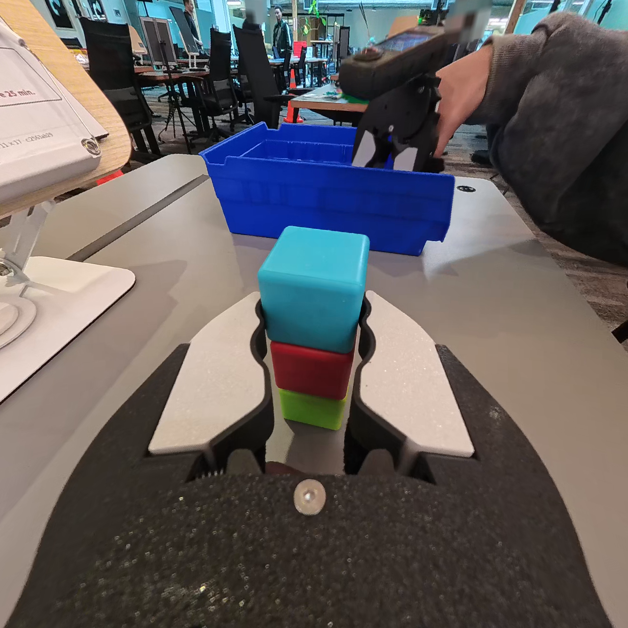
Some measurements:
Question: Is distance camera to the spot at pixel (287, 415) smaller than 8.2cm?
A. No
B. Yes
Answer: A. No

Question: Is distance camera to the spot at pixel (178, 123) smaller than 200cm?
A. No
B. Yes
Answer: A. No

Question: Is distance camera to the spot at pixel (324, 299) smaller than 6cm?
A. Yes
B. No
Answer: B. No

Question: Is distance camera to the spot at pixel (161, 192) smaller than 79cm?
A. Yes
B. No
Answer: A. Yes

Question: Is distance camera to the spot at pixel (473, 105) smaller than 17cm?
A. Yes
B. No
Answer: B. No

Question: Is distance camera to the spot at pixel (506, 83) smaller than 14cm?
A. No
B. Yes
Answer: A. No

